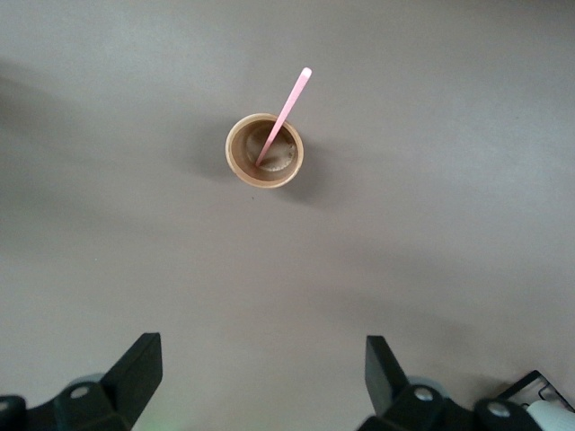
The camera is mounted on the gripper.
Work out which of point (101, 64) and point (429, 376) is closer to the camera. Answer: Point (101, 64).
